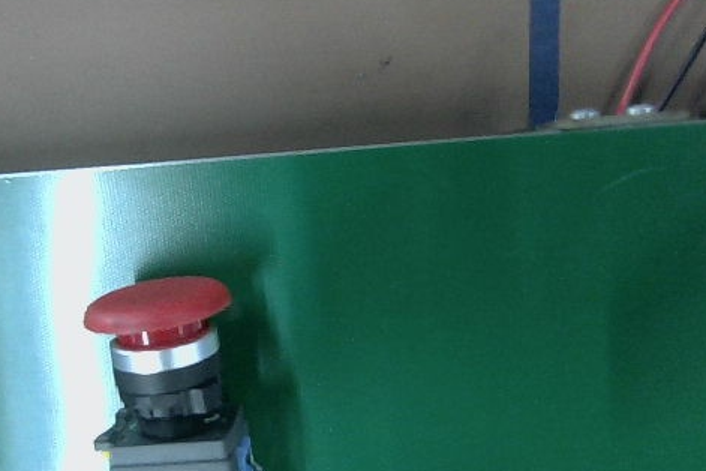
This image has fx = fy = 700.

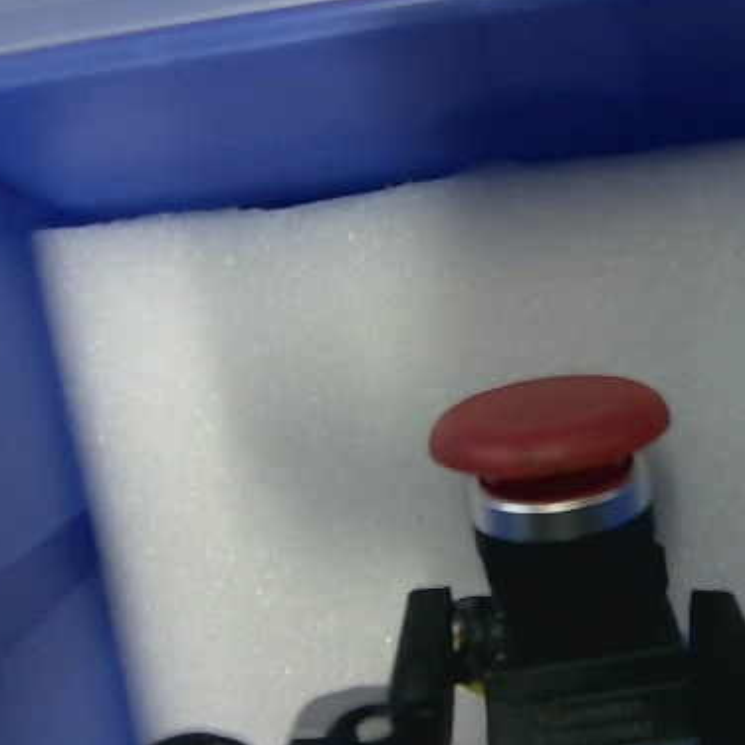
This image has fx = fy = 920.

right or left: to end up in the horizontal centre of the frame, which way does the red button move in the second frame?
left
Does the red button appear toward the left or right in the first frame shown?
left
